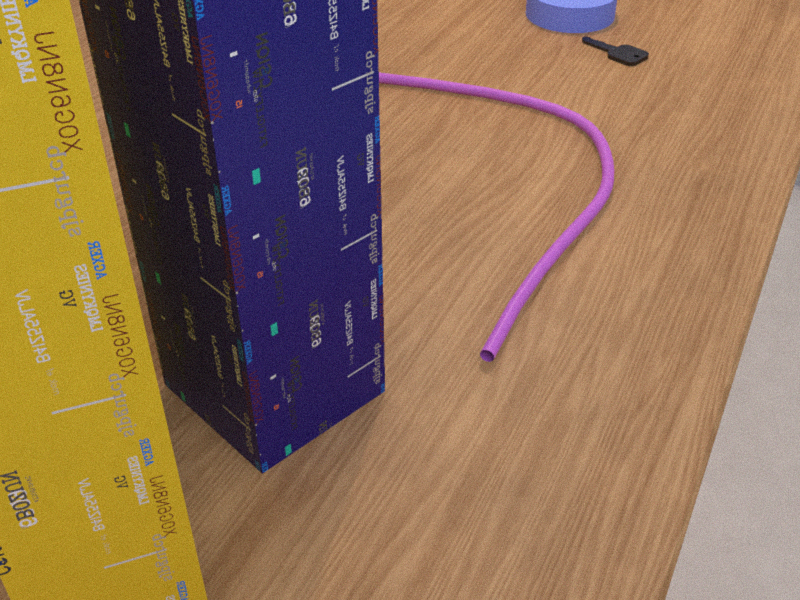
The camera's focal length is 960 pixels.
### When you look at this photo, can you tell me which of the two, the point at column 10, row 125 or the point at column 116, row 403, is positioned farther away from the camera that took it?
the point at column 116, row 403

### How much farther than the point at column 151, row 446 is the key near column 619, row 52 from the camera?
40.6 cm

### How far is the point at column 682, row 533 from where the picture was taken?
36.0 cm

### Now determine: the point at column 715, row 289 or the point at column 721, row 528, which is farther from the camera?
the point at column 721, row 528

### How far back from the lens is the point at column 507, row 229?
51.1 cm

